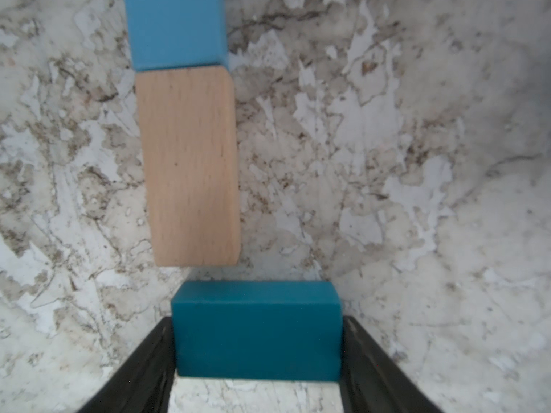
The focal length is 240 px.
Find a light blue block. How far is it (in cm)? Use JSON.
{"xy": [174, 23], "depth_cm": 7.2}
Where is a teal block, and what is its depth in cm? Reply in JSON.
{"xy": [256, 339], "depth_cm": 8.3}
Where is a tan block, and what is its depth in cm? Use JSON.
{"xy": [191, 166], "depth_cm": 7.8}
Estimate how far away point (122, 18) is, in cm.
8.7
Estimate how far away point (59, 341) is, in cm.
10.9
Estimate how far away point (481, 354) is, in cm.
9.6
